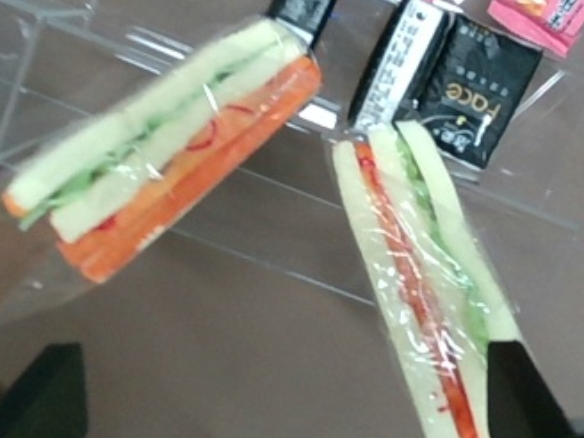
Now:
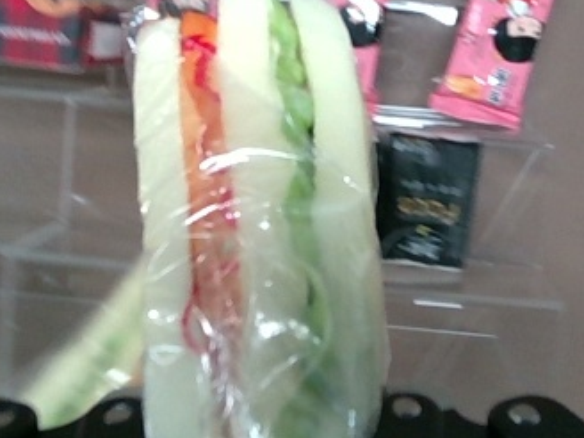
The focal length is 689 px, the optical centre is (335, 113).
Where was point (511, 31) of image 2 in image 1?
out of view
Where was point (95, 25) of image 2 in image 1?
out of view
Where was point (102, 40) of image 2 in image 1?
out of view
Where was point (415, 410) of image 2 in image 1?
on the gripper
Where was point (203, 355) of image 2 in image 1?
moved
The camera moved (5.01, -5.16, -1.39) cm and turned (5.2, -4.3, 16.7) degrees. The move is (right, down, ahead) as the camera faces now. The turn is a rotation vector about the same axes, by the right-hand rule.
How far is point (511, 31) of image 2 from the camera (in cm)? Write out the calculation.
In image 1: out of view, so can't triangulate
Estimated depth: about 42.6 cm
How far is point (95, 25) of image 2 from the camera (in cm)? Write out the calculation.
In image 1: out of view, so can't triangulate
Estimated depth: about 40.8 cm
